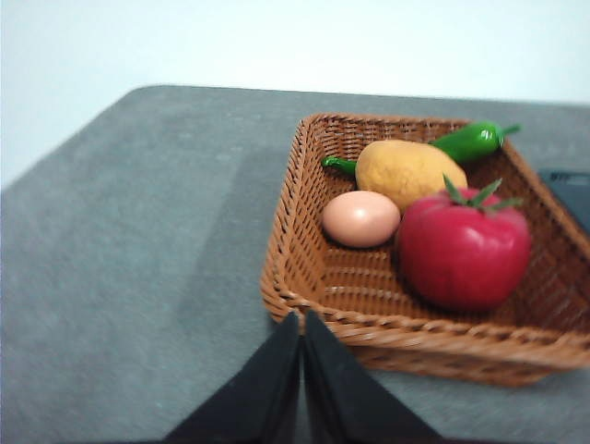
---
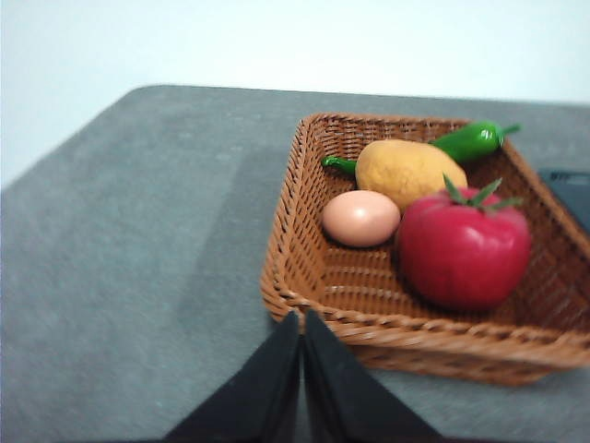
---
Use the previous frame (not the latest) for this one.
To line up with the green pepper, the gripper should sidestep right.
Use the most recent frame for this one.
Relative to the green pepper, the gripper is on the left.
